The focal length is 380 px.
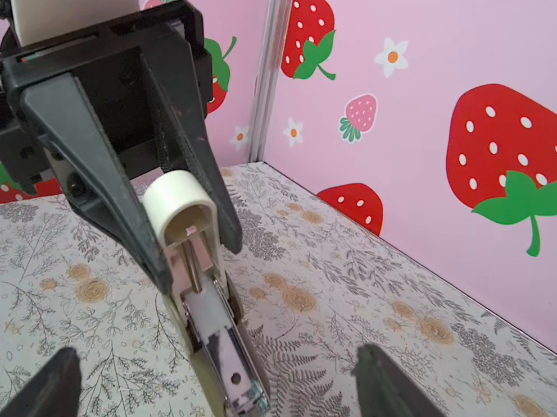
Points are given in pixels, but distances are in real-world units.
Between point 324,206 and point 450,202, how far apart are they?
21.7 cm

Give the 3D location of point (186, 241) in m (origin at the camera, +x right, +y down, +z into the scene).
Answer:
(-0.032, 0.010, 0.130)

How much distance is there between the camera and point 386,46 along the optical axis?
67.5cm

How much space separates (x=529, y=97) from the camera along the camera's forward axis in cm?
55.0

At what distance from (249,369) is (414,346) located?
0.411 metres

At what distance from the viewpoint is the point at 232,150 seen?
36.12 inches

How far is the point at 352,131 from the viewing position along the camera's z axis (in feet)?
2.483

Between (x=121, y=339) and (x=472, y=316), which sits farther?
(x=472, y=316)

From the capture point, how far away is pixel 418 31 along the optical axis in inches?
24.88

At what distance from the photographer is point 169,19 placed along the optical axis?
157 millimetres

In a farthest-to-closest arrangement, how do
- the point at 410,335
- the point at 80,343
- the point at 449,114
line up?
1. the point at 449,114
2. the point at 410,335
3. the point at 80,343

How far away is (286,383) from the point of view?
42.0 centimetres

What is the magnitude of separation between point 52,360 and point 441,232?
66.1 centimetres

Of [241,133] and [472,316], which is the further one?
[241,133]

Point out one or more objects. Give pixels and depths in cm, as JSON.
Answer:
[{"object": "small cream stapler", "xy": [222, 351], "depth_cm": 14.9}]

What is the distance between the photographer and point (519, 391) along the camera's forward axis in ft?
1.615

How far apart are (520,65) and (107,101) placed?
22.91 inches

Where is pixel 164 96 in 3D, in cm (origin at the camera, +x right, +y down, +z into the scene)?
(-4.3, -3.9, 13.3)
